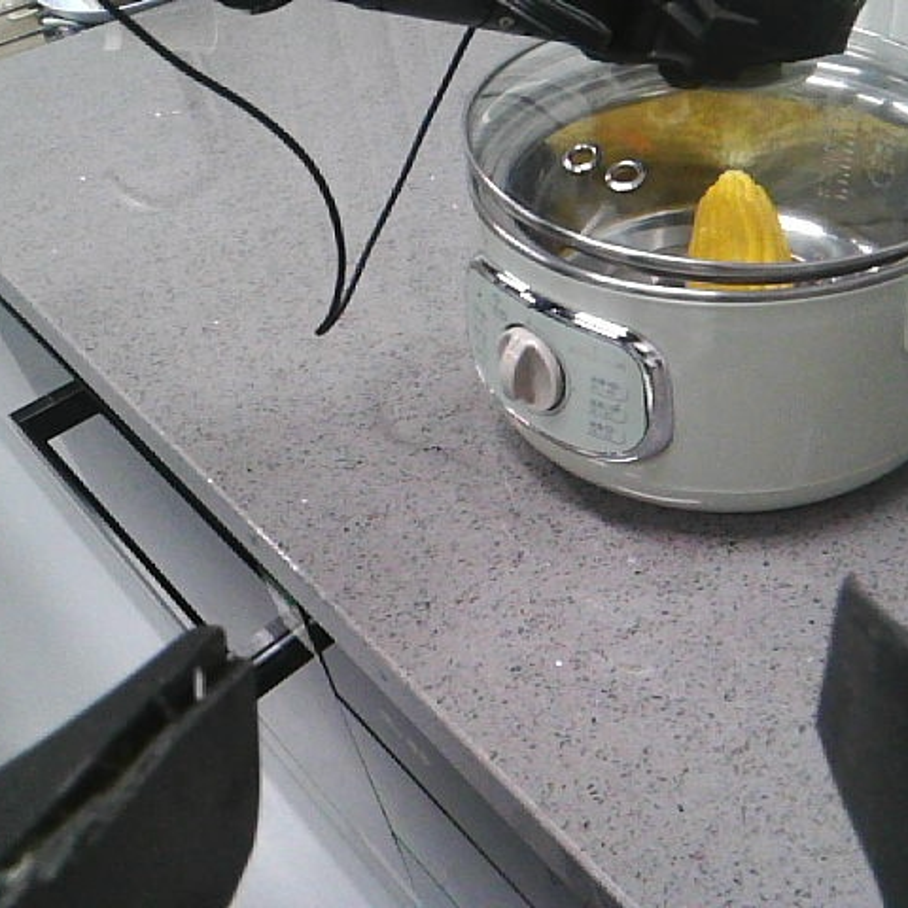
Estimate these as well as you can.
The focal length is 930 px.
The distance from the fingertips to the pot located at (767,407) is 273 mm.
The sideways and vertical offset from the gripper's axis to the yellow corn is 104 mm right and 8 mm up.
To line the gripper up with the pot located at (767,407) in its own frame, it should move 95 mm right and 49 mm down.
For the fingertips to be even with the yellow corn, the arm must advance 370 mm.
